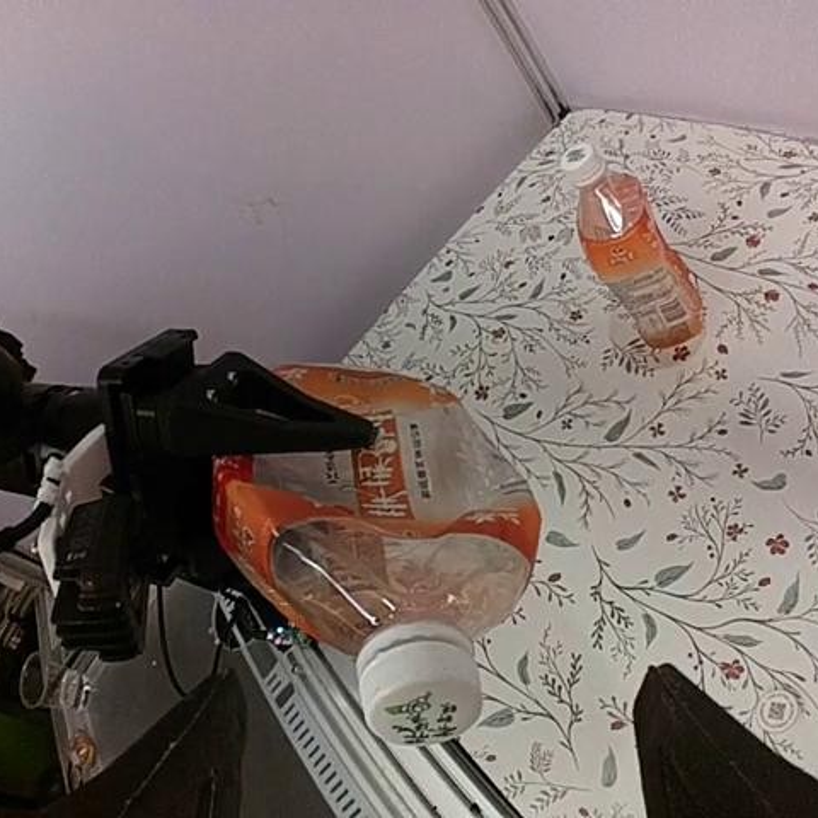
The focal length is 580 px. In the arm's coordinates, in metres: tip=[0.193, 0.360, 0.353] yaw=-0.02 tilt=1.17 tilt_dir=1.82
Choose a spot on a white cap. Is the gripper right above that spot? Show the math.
White cap: at (420, 689)
Spot straight below the gripper: (712, 734)
Offset right in the image ~ -0.020 m
Offset up in the image ~ 0.008 m
Image right, in the arm's axes = (cos(yaw), sin(yaw)) = (cos(-0.02), sin(-0.02)) = (1.000, -0.020)
Image up, in the arm's axes = (-sin(yaw), cos(yaw)) = (0.020, 1.000)
Move = offset right * image right + offset up * image up = -0.020 * (1.000, -0.020) + 0.008 * (0.020, 1.000) = (-0.020, 0.008) m
Goal = tip + move = (0.193, 0.360) + (-0.020, 0.008) = (0.173, 0.368) m
Distance to move = sqrt((-0.020)**2 + 0.008**2) = 0.022 m
Lined up (within 0.02 m)? 0.022 >= 0.02, so no
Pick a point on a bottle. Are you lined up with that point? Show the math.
Bottle: at (627, 251)
Spot straight below the gripper: (712, 734)
Offset right in the image ~ 0.044 m (measured in the arm's xy plane; from this camera angle, the point appears left of the landing spot)
Offset up in the image ~ 0.322 m
Image right, in the arm's axes = (cos(yaw), sin(yaw)) = (cos(-0.02), sin(-0.02)) = (1.000, -0.020)
Image up, in the arm's axes = (-sin(yaw), cos(yaw)) = (0.020, 1.000)
Move = offset right * image right + offset up * image up = 0.044 * (1.000, -0.020) + 0.322 * (0.020, 1.000) = (0.050, 0.321) m
Goal = tip + move = (0.193, 0.360) + (0.050, 0.321) = (0.243, 0.681) m
Distance to move = sqrt(0.050**2 + 0.321**2) = 0.325 m
Lined up (within 0.02 m)? 0.325 >= 0.02, so no
